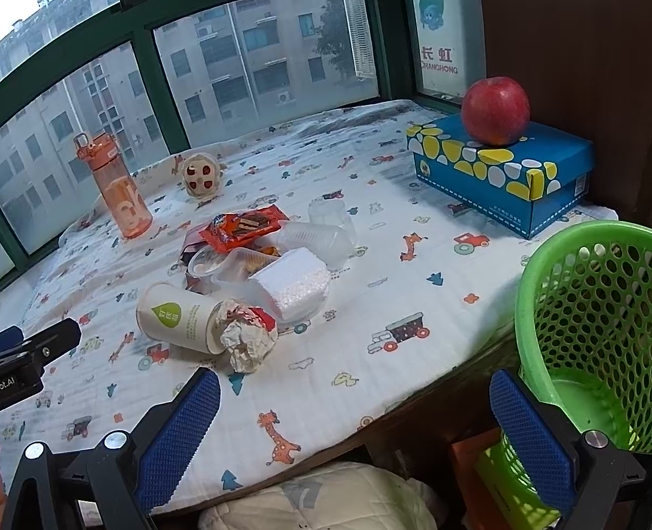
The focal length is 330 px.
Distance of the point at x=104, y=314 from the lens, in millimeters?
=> 423 mm
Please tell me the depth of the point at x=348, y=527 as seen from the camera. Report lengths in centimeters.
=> 23.7 cm
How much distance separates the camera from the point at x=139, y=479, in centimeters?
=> 5.9 cm
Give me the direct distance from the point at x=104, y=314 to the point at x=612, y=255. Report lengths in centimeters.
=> 66.1 cm
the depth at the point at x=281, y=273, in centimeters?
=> 30.7 cm
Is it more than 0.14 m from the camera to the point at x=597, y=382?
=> yep
